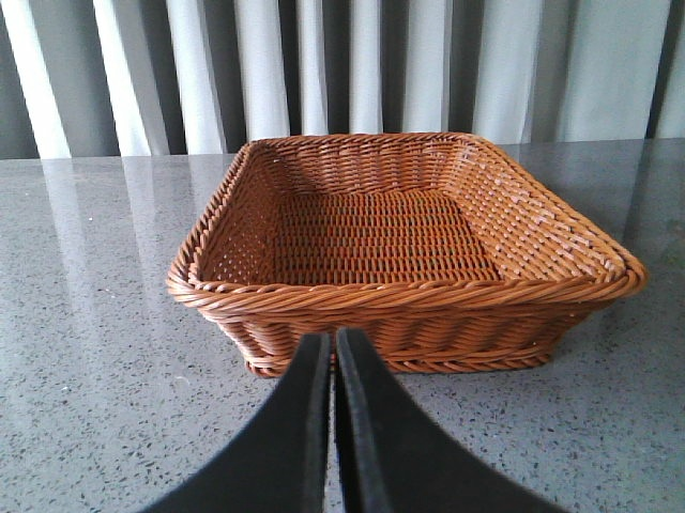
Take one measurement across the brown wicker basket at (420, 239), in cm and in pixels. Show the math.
Physical size ~ 24.4 cm
Edge pixels: (175, 258), (623, 248)
Size in pixels = sqrt((623 - 175)**2 + (258 - 248)**2) = 448 px
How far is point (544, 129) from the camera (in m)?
0.776
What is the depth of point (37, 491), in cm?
23.0
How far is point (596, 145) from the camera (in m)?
0.745
